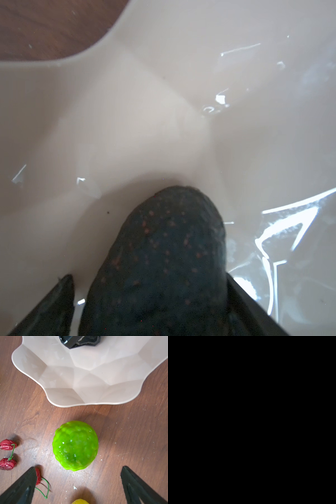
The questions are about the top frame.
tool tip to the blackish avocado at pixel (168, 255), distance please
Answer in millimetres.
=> 38 millimetres.
